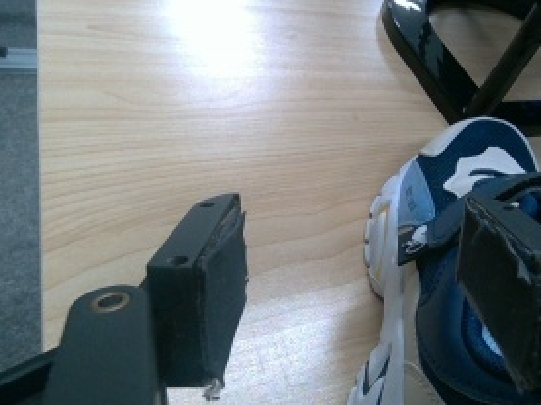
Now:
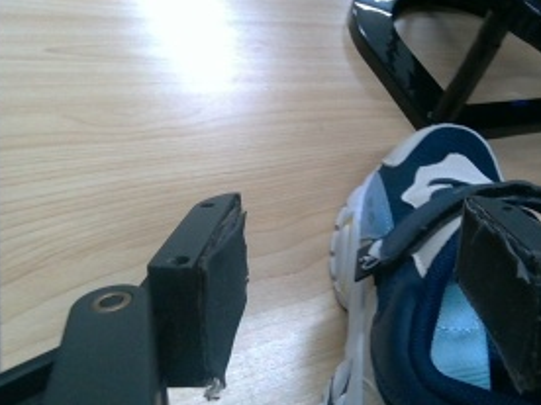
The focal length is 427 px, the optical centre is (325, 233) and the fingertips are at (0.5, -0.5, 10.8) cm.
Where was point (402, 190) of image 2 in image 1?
[443, 179]
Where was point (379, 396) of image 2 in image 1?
[425, 377]
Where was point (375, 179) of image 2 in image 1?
[413, 168]
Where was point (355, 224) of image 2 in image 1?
[392, 211]
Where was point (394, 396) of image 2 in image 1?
[447, 375]
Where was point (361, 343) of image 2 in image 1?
[401, 327]
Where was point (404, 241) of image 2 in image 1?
[453, 226]
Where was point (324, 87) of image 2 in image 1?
[358, 77]
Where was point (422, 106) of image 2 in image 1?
[457, 101]
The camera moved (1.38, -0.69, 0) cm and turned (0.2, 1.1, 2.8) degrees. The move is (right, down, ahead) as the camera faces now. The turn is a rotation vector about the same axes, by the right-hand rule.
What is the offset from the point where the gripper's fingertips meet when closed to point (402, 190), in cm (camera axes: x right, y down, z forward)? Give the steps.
Same point in image 1: (443, 179)
Lens distortion: small
Corrected for the turn = (443, 179) rotated by (-0.2, -1.1, -2.8) degrees = (431, 175)
Shift in x = 431 - 402 = 29 px
Pixels from centre = 431 - 325 = 106 px
Depth = (focal length × move right - pixels from centre × move ahead) / shift = (427 × 1.38 - 106 × 0) / 29 = (589.26 - 0) / 29 = 589.26 / 29 = 20.3 cm
Right of the camera = (x - centre x) × depth / focal length = (402 - 325) × 20.3 / 427 = 3.7 cm
Down from the camera = (y - centre y) × depth / focal length = (190 - 233) × 20.3 / 427 = -2.0 cm
From the fingertips = (right, down, depth) - fingertips = (3.7, -2.0, 20.3) - (0.5, -0.5, 10.8) = (3.2, -1.5, 9.5) cm
Between the fingers? no
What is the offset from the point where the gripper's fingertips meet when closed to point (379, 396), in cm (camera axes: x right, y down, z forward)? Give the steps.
Same point in image 1: (425, 377)
Lens distortion: small
Corrected for the turn = (425, 377) rotated by (-0.2, -1.1, -2.8) degrees = (423, 373)
Shift in x = 423 - 379 = 44 px
Pixels from centre = 423 - 325 = 98 px
Depth = (focal length × move right - pixels from centre × move ahead) / shift = (427 × 1.38 - 98 × 0) / 44 = (589.26 - 0) / 44 = 589.26 / 44 = 13.4 cm
Right of the camera = (x - centre x) × depth / focal length = (379 - 325) × 13.4 / 427 = 1.7 cm
Down from the camera = (y - centre y) × depth / focal length = (396 - 233) × 13.4 / 427 = 5.1 cm
From the fingertips = (right, down, depth) - fingertips = (1.7, 5.1, 13.4) - (0.5, -0.5, 10.8) = (1.2, 5.6, 2.6) cm
Between the fingers? no
